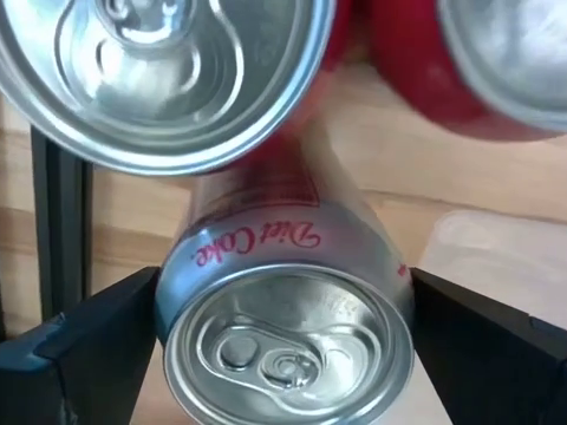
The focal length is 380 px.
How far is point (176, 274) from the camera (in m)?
0.085
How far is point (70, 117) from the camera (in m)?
0.060
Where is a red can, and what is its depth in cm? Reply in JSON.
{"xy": [481, 59], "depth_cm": 5.6}
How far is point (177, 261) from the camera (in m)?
0.087
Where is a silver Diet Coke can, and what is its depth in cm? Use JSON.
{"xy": [279, 319], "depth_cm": 8.0}
